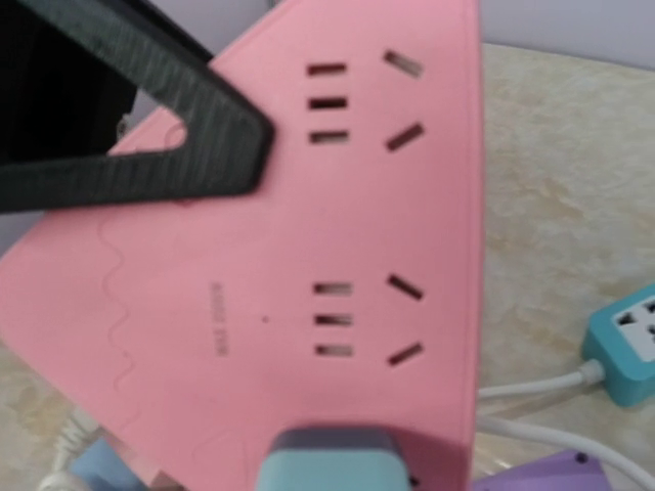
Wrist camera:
Question: Work out how far the spot at pixel x=105, y=255 is from the camera's viewpoint.
Answer: Roughly 107 mm.

Question: the depth at the spot at pixel x=356, y=206?
Answer: 97 mm.

Question: What's nearer the camera in this picture, the spot at pixel x=497, y=74 or the spot at pixel x=357, y=229?
Answer: The spot at pixel x=357, y=229 is nearer.

Question: Give me the range from the camera to the spot at pixel x=115, y=50.
Answer: Maybe 90 mm.

Question: 43 mm: is the spot at pixel x=279, y=388 farther than that from the camera? Reply YES or NO.
Answer: YES

Question: Guess how far the spot at pixel x=328, y=176 is from the lens.
Answer: Its depth is about 97 mm.

Question: I'd like to know the distance between the spot at pixel x=357, y=229 and the spot at pixel x=105, y=255.
Answer: Just about 54 mm.

Question: Tell me the distance between the spot at pixel x=497, y=74 and the spot at pixel x=115, y=50.
Answer: Approximately 489 mm.

